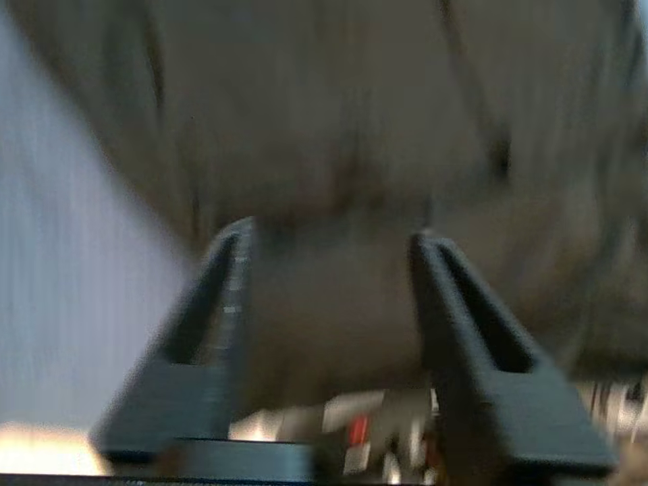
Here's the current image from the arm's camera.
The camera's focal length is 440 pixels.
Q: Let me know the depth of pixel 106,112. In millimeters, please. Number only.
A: 242
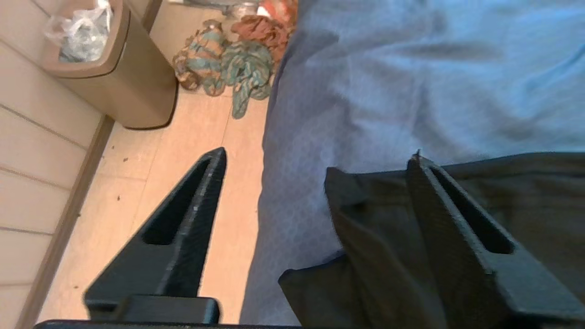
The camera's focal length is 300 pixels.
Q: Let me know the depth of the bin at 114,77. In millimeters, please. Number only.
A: 729
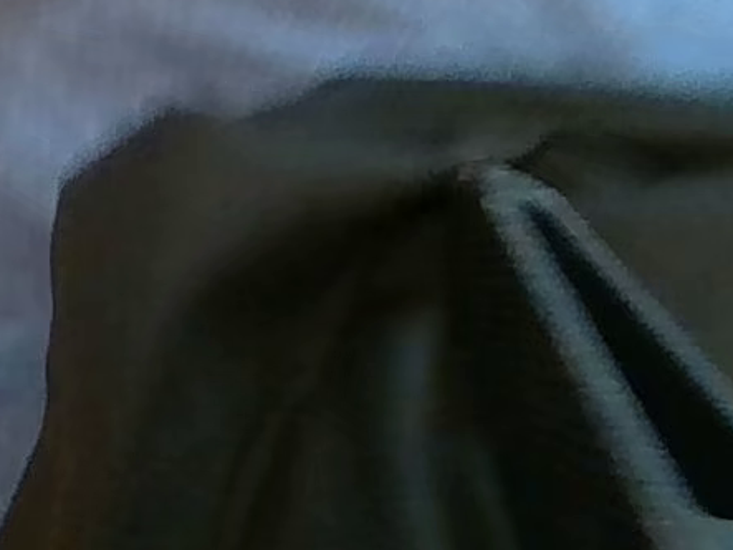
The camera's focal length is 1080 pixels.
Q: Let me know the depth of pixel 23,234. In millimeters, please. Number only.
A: 166
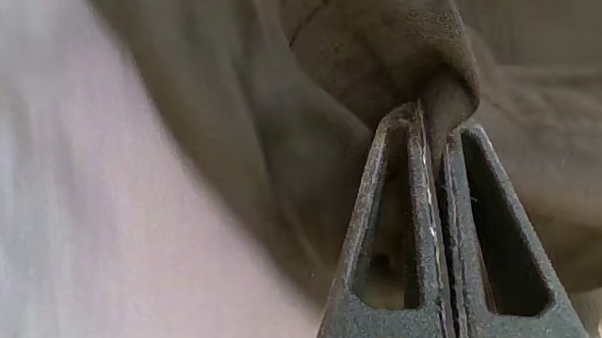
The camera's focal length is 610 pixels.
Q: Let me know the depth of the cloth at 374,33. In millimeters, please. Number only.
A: 120
